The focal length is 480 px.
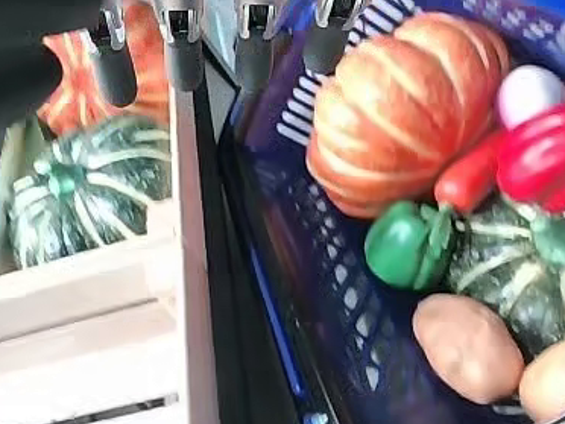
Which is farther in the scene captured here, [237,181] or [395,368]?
[237,181]

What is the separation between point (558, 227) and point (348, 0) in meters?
0.369

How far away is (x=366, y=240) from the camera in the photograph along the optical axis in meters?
0.515

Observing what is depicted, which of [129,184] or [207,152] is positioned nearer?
[129,184]

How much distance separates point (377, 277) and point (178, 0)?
409mm

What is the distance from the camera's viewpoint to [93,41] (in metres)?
0.133

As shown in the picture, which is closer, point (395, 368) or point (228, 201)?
point (395, 368)

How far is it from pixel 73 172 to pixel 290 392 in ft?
0.988

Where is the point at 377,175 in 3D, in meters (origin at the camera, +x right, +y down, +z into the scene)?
(0.091, -0.035, 0.480)

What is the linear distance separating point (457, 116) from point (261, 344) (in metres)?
0.271

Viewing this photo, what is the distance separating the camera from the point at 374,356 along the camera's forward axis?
1.314ft

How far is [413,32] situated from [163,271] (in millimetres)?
321

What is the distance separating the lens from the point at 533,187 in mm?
404

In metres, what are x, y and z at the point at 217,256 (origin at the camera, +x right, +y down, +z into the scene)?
(-0.057, 0.039, 0.417)

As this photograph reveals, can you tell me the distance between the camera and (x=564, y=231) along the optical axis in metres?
0.428

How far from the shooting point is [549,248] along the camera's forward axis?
43.4 cm

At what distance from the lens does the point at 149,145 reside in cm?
47.1

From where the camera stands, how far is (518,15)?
0.408 m

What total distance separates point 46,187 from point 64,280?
0.439ft

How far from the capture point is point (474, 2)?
0.455 meters

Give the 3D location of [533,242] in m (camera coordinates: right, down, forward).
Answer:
(0.215, 0.026, 0.447)
